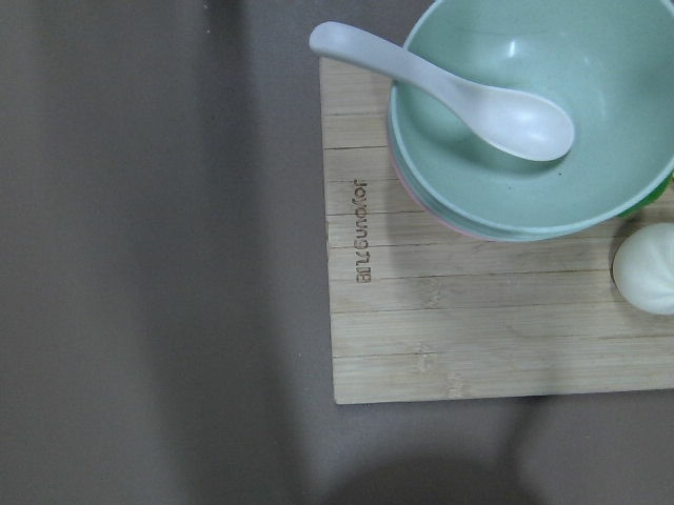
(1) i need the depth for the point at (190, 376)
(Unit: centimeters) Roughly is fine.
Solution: Somewhere near 35 centimeters.
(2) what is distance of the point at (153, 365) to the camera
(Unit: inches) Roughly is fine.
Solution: That's 14 inches.
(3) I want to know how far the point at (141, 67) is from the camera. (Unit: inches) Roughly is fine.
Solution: The camera is 13 inches from the point at (141, 67).
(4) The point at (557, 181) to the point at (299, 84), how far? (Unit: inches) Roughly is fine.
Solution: They're about 7 inches apart.
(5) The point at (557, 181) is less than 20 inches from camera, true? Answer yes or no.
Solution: Yes
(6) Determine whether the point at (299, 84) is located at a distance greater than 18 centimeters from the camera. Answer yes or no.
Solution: Yes
